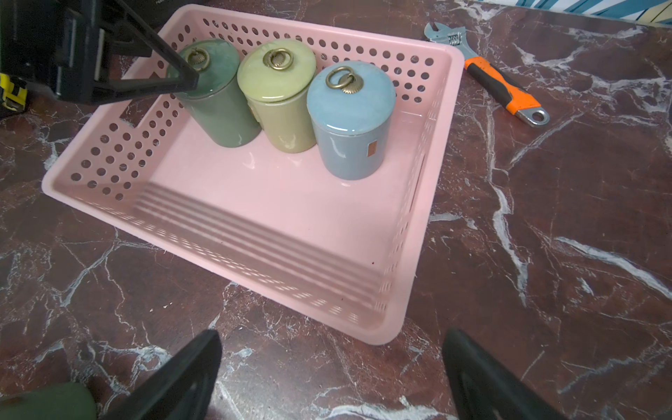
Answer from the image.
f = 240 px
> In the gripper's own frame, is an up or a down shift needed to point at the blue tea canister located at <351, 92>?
up
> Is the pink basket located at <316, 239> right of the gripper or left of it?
left
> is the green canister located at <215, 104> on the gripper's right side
no
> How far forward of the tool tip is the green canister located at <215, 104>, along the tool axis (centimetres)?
about 20.2 centimetres
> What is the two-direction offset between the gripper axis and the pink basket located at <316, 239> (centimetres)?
left 1.7 centimetres, down 5.8 centimetres
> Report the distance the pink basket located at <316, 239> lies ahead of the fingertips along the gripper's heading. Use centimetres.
about 15.4 centimetres
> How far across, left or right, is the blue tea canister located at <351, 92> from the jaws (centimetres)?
right 1.6 centimetres
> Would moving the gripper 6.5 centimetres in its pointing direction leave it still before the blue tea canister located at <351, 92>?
yes
